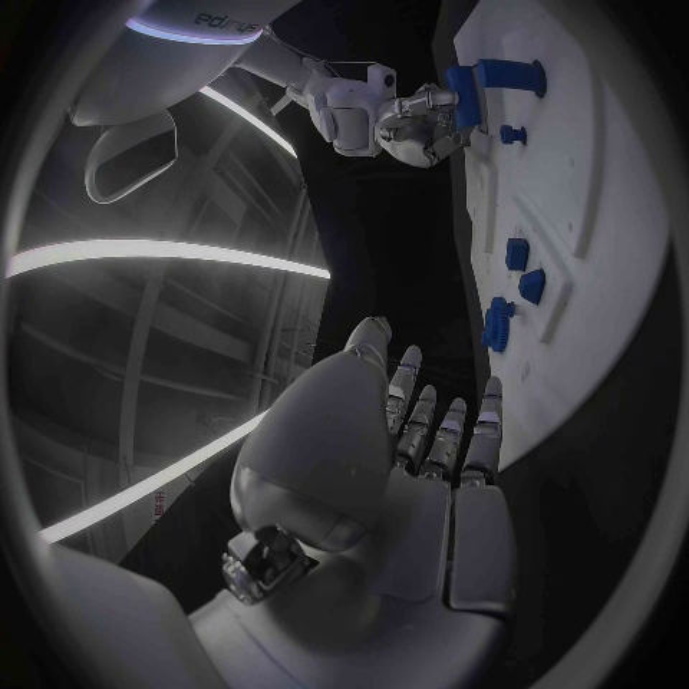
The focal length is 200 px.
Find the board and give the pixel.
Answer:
(603,286)

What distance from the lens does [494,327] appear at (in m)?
0.199

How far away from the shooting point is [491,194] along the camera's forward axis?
179mm
